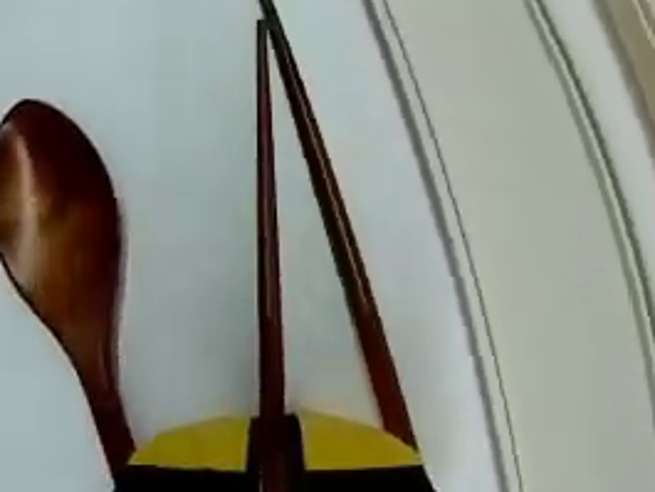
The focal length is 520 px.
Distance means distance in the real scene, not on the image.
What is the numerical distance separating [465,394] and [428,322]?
0.85 inches

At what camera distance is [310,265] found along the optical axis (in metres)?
0.13

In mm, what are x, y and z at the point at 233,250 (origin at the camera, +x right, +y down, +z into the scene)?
(-24, 1, 134)

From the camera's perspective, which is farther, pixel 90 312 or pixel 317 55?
pixel 317 55

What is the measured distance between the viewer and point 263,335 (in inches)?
4.94

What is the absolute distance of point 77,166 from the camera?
4.86 inches

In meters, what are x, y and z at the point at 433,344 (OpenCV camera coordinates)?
(0.027, 0.025, 0.131)

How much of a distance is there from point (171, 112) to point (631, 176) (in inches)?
5.41

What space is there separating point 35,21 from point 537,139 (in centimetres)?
16.7

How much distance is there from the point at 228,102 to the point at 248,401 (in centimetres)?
8.2

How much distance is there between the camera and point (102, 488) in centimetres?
12.3

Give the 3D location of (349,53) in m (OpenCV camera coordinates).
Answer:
(0.007, -0.055, 0.144)

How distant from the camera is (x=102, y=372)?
124 millimetres

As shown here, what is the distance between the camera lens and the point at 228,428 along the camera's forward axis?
99 millimetres

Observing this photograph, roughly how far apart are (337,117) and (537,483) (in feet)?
0.38

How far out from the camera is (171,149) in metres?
0.14

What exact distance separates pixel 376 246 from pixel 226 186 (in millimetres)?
43

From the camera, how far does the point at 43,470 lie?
0.12m

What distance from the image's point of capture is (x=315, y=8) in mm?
147
